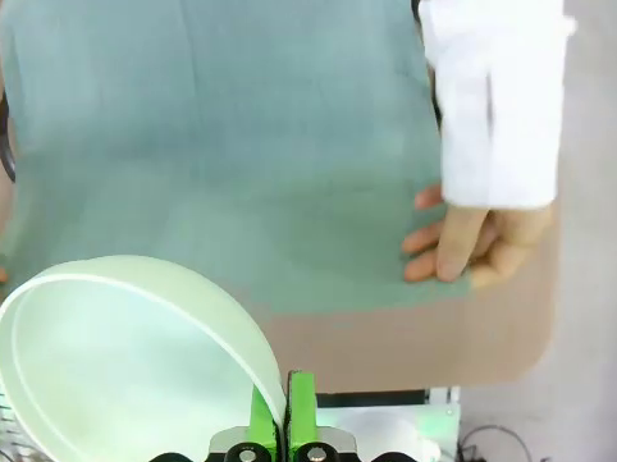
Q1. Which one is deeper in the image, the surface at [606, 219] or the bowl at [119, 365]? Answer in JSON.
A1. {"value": "surface at [606, 219]"}

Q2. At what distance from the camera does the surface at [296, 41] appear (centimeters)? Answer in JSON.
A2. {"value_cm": 37.6}

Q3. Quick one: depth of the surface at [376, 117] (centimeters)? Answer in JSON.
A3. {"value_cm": 38.0}

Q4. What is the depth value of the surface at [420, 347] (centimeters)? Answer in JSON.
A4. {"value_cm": 42.7}

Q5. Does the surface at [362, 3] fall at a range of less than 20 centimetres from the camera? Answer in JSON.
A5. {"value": false}

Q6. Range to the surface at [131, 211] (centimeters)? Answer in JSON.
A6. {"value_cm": 43.5}

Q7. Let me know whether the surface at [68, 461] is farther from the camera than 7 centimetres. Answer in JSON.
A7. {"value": true}

